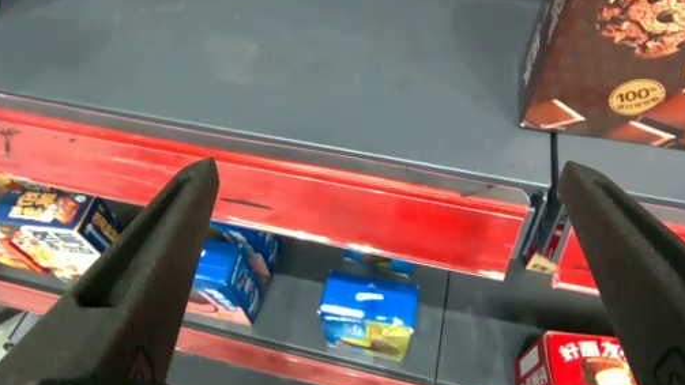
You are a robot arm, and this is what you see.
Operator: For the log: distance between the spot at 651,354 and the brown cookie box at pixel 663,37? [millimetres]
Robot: 122
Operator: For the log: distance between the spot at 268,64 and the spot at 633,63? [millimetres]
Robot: 167
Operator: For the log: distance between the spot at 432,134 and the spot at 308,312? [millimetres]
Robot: 407
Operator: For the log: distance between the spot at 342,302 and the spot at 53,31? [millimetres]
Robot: 321
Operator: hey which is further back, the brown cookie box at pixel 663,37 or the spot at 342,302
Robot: spot at 342,302
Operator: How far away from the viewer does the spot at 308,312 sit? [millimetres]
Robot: 560
